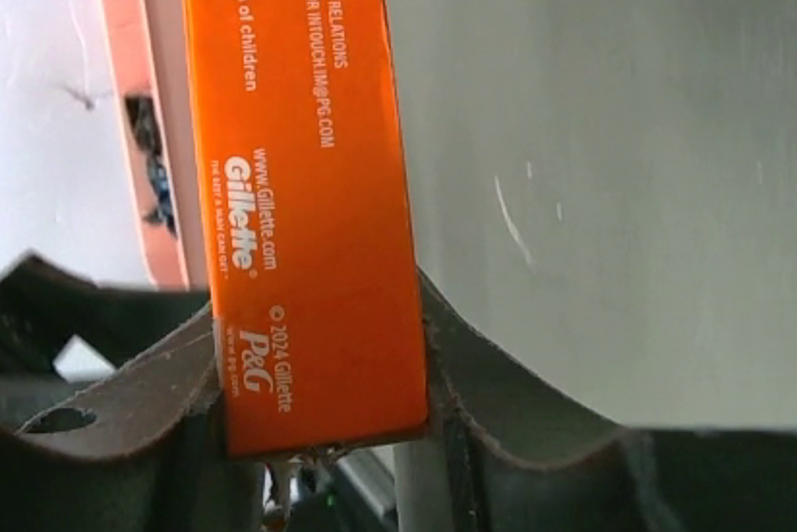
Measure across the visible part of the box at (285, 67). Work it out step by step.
True span: about 2.4 cm
Edge pixels: (190, 78), (390, 56)
Span in the image = sqrt((390 - 190)^2 + (78 - 56)^2) = 201 px
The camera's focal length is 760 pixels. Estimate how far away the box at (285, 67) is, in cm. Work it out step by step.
Distance = focal length * true span / span in the image = 760 * 2.4 / 201 = 9.1 cm
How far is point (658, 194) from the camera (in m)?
0.23
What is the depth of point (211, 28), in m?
0.09
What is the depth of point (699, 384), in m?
0.23
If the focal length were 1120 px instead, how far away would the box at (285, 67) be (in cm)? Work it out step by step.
Distance = focal length * true span / span in the image = 1120 * 2.4 / 201 = 13.4 cm
